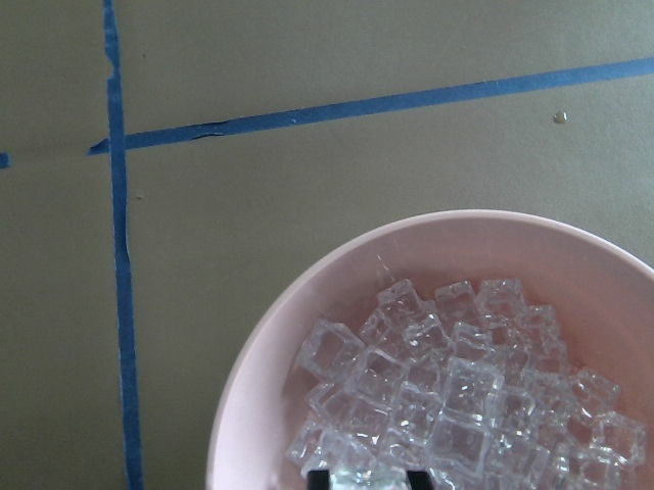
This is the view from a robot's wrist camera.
- depth reading for the spot at pixel 622,161: 0.285 metres
- depth reading for the spot at pixel 238,193: 0.294 metres
- depth reading for the spot at pixel 294,351: 0.228 metres
